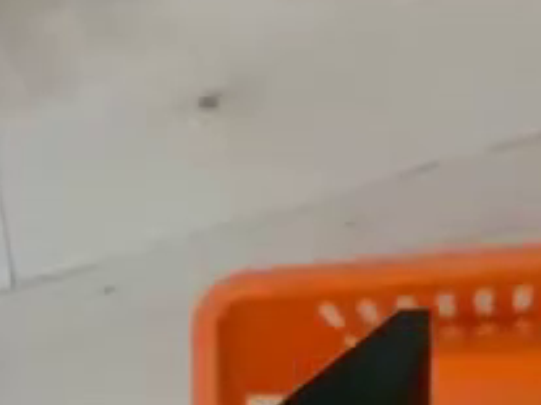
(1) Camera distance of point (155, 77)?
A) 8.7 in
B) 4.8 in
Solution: A) 8.7 in
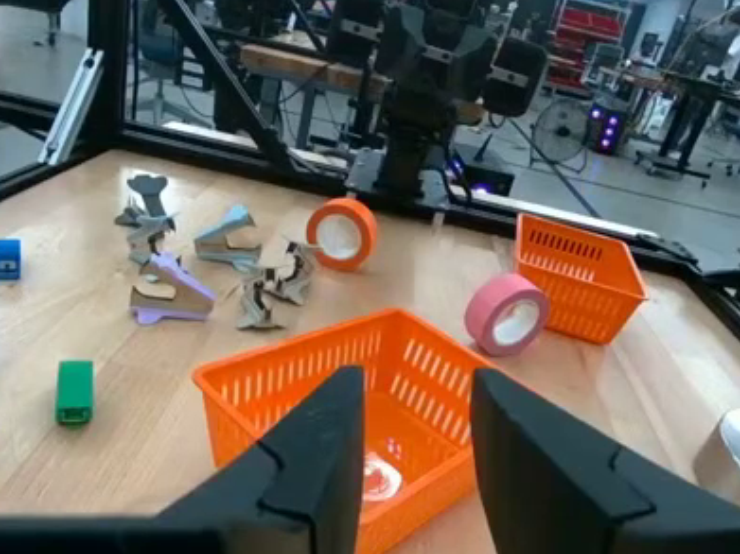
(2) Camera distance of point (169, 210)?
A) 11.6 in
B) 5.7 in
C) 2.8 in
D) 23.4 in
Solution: D) 23.4 in
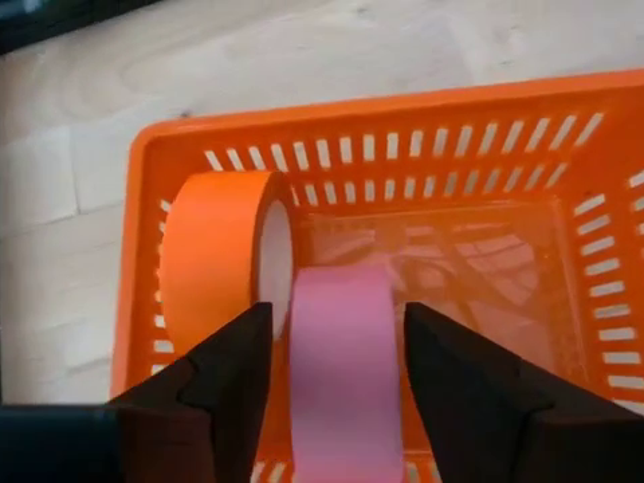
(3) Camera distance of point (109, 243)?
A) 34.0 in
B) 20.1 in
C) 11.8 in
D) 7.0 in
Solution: D) 7.0 in
